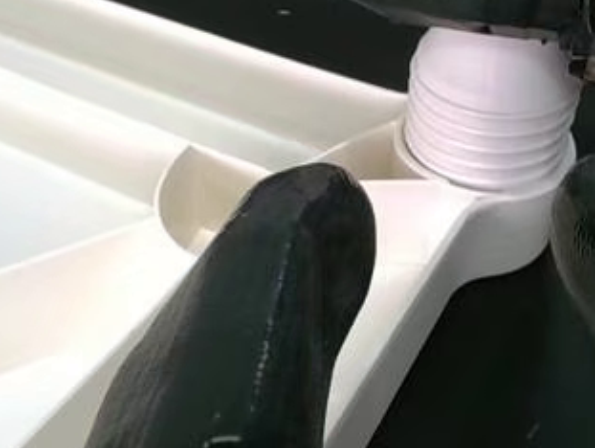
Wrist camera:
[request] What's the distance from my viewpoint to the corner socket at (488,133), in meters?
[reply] Around 0.207 m
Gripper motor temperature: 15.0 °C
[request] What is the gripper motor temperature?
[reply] The gripper motor temperature is 15.0 °C.
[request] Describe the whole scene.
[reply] A white plastic structure with raised ribs fills much of the view, with a ridged white cylindrical piece seated in its rounded corner. A dark, rounded gripper finger reaches up from the bottom in front of it. The background is mostly black.
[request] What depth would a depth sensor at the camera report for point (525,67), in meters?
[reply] Around 0.195 m
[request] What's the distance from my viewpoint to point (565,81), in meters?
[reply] Around 0.202 m
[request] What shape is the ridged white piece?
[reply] It is roughly cylindrical.
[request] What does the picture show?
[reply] A close-up of a white ribbed plastic part with a ridged white cylinder in its corner, and a dark gripper finger in front.
